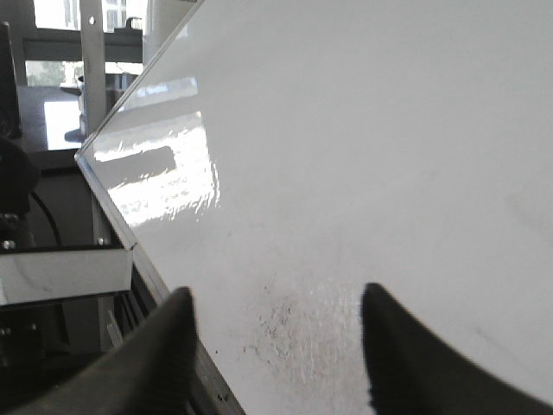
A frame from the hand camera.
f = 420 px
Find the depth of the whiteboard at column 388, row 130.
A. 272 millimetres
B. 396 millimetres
B
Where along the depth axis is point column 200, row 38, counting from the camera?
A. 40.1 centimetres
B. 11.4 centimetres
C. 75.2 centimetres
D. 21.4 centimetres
C
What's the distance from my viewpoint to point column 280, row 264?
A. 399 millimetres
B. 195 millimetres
A
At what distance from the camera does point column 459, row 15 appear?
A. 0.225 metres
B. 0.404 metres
B
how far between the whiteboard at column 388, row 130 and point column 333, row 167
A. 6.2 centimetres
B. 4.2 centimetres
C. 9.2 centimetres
A
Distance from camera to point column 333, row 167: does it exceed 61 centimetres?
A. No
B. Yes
A
